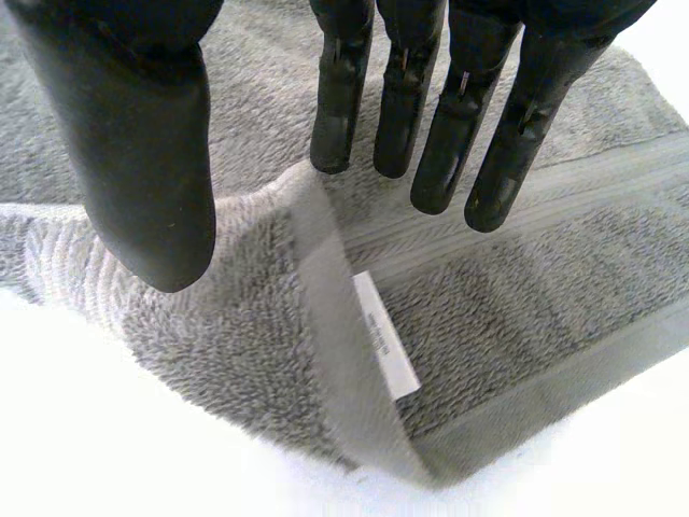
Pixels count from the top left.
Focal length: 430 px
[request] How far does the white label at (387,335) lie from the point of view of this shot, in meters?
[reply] 0.155 metres.
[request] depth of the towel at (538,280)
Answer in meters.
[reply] 0.177 metres.
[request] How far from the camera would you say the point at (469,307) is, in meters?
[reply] 0.165 metres.
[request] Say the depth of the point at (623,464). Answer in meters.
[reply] 0.147 metres.
